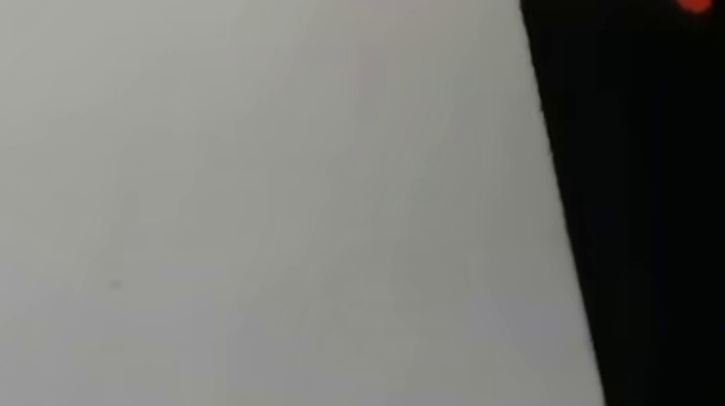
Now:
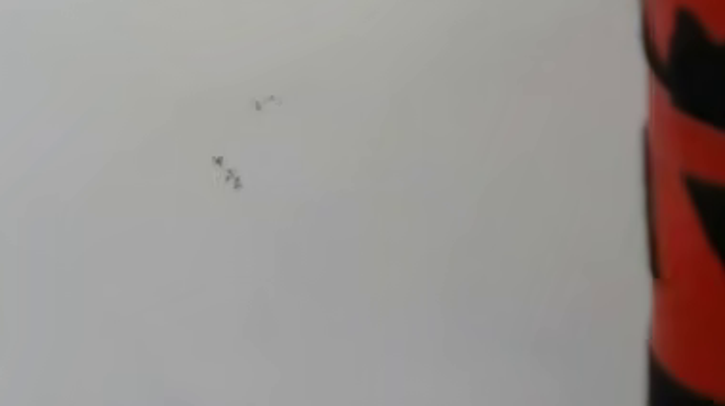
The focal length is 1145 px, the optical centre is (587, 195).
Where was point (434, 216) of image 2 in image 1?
out of view
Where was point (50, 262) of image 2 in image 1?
out of view
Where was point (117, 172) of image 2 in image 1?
out of view
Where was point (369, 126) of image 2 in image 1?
out of view
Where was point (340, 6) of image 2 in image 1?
out of view
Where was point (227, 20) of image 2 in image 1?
out of view
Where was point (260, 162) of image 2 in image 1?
out of view
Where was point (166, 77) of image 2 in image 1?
out of view
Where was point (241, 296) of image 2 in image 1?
out of view
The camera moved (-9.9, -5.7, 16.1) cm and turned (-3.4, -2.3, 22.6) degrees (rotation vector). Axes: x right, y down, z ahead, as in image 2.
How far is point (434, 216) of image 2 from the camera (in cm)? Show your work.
Match in image 1: out of view, so can't triangulate
Depth by eye ≈ 15.0 cm
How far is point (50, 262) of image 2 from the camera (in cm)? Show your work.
Match in image 1: out of view, so can't triangulate
Depth by eye ≈ 15.4 cm
